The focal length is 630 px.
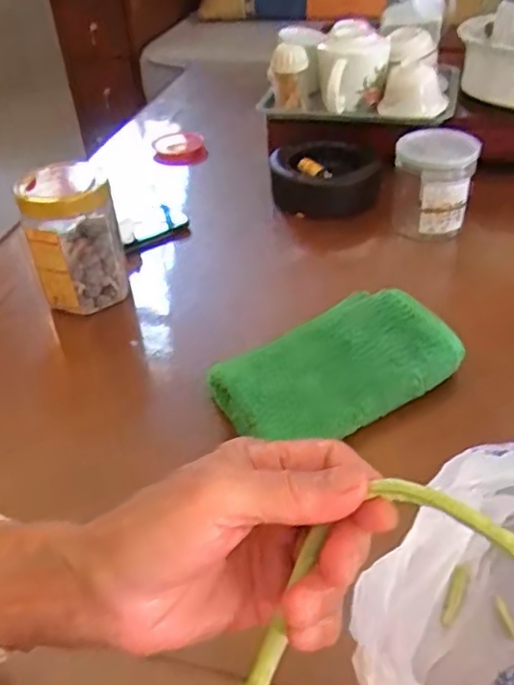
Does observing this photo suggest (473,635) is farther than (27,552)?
Yes

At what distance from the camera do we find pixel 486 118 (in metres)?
0.857

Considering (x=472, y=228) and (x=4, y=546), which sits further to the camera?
(x=472, y=228)

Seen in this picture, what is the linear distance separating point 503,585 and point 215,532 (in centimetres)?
24.2

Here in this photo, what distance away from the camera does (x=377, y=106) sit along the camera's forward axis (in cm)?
82.6

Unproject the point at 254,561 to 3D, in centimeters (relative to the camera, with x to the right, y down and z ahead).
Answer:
(-0.1, 9.0, 26.1)

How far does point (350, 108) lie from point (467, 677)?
68.3cm

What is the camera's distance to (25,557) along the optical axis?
0.253 meters

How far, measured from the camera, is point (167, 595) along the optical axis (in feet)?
0.783

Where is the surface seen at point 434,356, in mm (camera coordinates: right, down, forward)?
(142, 11, 508)

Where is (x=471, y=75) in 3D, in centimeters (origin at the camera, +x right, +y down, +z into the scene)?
(27.9, -34.8, 82.2)

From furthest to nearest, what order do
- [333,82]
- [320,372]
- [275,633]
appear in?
[333,82] > [320,372] > [275,633]

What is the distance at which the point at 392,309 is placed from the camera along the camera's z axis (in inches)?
21.29

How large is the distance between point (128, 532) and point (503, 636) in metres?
0.250

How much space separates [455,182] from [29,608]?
0.582 m

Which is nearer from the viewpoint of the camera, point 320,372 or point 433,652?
point 433,652

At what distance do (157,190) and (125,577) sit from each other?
2.925ft

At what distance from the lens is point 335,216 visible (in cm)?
78.3

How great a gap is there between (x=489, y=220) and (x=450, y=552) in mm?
581

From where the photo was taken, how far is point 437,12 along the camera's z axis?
1.078 metres

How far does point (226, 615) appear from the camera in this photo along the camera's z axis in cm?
25.2

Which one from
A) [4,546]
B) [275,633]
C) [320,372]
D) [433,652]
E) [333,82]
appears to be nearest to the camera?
[275,633]

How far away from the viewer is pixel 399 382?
0.494 metres
